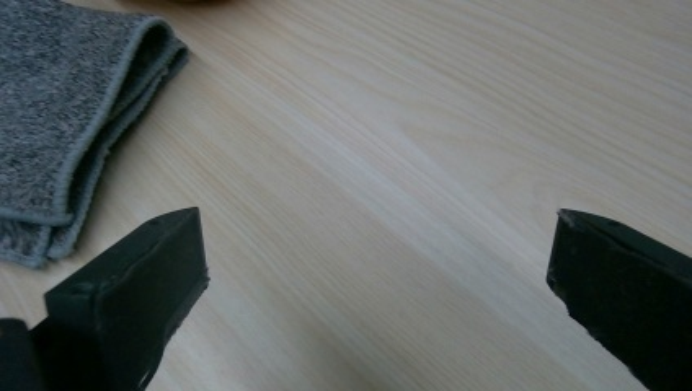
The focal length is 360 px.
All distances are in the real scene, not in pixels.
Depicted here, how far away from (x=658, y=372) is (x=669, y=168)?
17.3cm

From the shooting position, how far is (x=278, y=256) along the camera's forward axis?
0.543 ft

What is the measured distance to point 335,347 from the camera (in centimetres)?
14.6

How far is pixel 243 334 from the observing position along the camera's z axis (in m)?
0.15

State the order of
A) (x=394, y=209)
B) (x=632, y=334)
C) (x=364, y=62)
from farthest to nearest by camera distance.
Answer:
1. (x=364, y=62)
2. (x=394, y=209)
3. (x=632, y=334)

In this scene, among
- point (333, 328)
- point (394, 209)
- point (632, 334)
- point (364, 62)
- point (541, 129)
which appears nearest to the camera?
point (632, 334)

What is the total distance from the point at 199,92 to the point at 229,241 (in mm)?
103

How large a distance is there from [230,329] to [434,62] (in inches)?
7.53

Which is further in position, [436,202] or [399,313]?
[436,202]

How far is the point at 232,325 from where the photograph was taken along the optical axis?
0.15 meters

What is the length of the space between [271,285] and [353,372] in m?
0.05

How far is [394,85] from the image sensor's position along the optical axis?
0.21 metres

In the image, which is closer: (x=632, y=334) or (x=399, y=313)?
(x=632, y=334)

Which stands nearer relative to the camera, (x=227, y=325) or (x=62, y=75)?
(x=227, y=325)

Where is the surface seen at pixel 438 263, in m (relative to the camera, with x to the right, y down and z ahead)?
(0.043, 0.031, 0.163)

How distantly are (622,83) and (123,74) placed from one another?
285 mm

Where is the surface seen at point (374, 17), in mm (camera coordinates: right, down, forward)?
(20, -124, 247)

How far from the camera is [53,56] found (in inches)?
7.89

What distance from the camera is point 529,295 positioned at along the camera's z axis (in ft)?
0.51

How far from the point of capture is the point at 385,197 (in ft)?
0.59

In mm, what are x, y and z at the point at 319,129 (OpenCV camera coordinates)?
(-15, -37, 200)

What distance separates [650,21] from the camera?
24.0cm

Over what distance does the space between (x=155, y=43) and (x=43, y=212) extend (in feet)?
0.37
